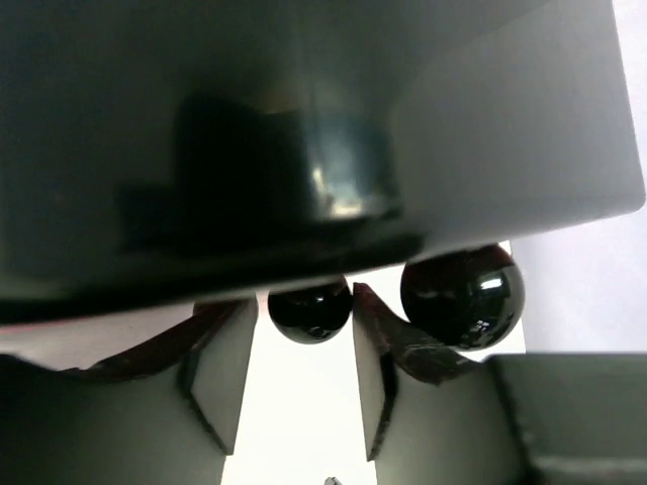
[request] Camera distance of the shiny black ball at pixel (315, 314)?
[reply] Around 0.128 metres.
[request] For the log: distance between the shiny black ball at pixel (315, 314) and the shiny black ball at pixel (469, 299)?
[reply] About 0.049 metres.
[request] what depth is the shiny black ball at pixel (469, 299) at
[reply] 0.098 metres or so.
